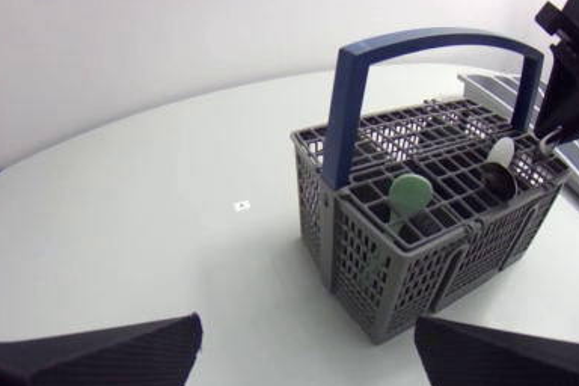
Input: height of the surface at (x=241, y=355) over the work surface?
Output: 0.000 m.
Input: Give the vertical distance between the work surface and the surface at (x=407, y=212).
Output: 0.124 m.
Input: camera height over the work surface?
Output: 0.256 m.
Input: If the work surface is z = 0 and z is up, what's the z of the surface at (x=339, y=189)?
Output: 0.120 m.
